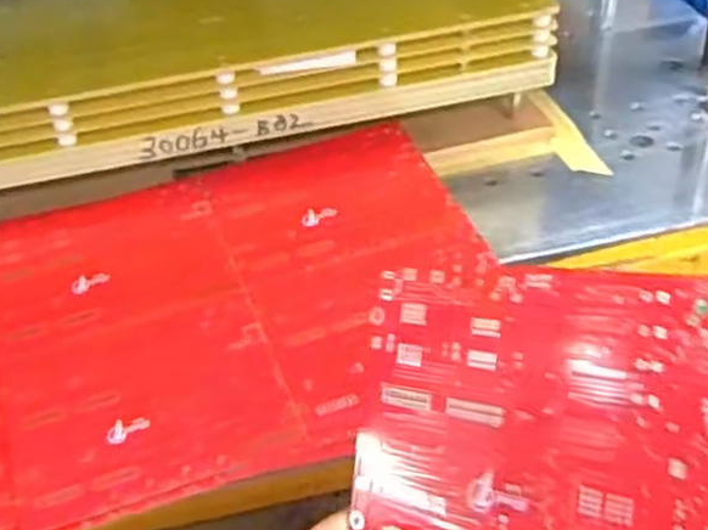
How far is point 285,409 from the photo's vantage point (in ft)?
1.45

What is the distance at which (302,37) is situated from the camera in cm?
55.3

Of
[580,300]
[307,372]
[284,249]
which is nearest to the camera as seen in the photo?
[580,300]

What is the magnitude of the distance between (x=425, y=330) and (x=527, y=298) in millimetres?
38

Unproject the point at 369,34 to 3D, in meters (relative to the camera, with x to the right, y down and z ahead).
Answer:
(0.009, -0.134, 0.552)

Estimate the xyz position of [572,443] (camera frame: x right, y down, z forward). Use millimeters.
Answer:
(59, 48, 257)

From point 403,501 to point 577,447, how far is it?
0.210 feet

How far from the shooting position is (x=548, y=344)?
0.868 ft

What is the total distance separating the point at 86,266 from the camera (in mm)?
517

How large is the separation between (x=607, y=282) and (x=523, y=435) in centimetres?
4.9

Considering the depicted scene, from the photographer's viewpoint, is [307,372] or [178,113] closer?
[307,372]

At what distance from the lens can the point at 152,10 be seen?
0.58 metres

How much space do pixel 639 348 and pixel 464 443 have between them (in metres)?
0.06

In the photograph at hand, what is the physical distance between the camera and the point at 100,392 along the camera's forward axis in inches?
17.80

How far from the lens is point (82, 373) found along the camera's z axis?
0.46 m

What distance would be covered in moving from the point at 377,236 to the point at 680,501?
30.3 centimetres

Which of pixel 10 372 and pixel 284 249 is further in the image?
pixel 284 249

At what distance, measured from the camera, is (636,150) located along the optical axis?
1.943 feet

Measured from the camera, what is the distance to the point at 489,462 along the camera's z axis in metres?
0.27

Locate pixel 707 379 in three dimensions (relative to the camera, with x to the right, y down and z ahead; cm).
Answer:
(8.6, 2.8, 23.3)

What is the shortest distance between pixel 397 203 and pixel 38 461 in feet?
0.78

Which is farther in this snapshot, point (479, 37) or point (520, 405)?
point (479, 37)

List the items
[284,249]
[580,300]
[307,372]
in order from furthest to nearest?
1. [284,249]
2. [307,372]
3. [580,300]
